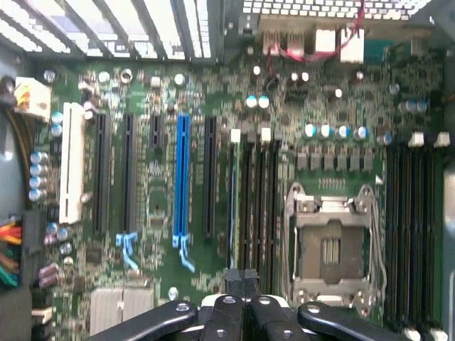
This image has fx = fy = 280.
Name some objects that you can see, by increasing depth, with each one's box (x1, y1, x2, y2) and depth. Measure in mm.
red wire: [0, 227, 21, 238], 187 mm
red wire: [267, 1, 365, 68], 203 mm
multicolored wire bundle: [0, 75, 34, 208], 205 mm
green computer motherboard: [37, 48, 442, 341], 221 mm

